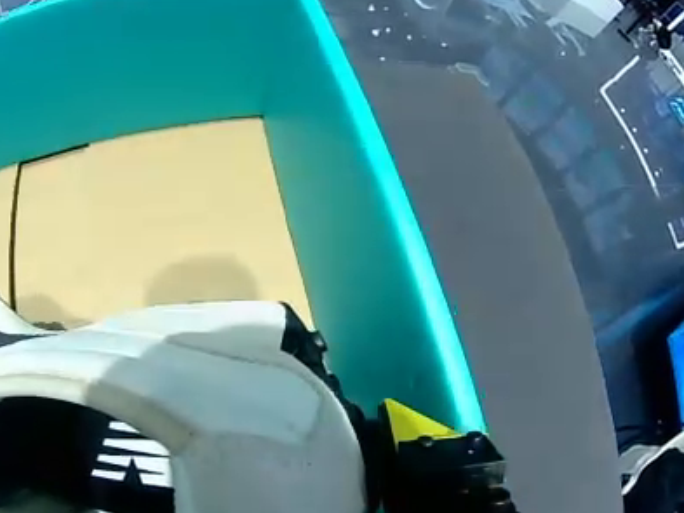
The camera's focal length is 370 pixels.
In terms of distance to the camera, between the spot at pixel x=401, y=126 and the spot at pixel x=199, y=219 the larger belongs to the spot at pixel x=401, y=126.
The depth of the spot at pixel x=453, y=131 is 35 centimeters.
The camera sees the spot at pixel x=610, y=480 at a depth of 26 centimeters.
